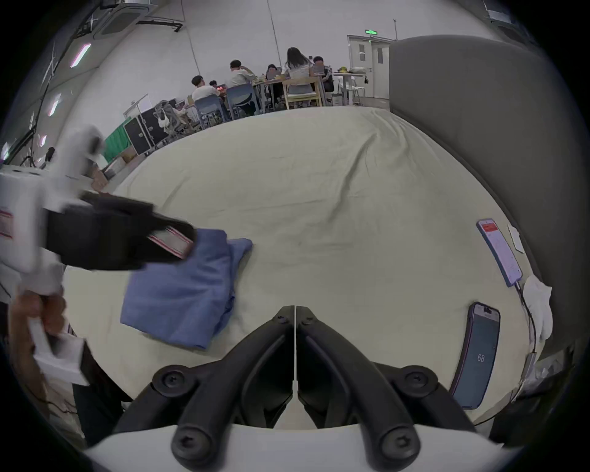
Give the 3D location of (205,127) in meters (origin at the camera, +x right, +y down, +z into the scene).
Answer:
(-1.917, -2.319, 2.951)

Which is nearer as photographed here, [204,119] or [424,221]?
[424,221]

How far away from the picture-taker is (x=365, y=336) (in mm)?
186

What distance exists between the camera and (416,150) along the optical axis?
46.2cm

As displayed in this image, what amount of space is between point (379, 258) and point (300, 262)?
0.404ft

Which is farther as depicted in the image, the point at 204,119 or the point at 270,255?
the point at 204,119

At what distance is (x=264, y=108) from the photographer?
2786mm

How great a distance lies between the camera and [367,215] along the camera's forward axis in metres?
0.31

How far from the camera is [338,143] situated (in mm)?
517

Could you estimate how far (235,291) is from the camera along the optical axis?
249 millimetres

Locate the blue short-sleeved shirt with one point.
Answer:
(182, 293)

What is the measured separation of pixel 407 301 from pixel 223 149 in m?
0.78

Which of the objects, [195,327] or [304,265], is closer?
[195,327]

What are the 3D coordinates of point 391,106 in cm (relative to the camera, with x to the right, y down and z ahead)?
(64.0, -86.5, 83.8)

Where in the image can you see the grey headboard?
(479, 127)

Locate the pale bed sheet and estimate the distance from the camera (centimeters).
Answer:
(336, 198), 34.8 centimeters

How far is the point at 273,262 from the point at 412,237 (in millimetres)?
245

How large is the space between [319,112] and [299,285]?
1020 mm

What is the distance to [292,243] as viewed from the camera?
0.952 ft

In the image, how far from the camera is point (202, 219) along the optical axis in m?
0.37
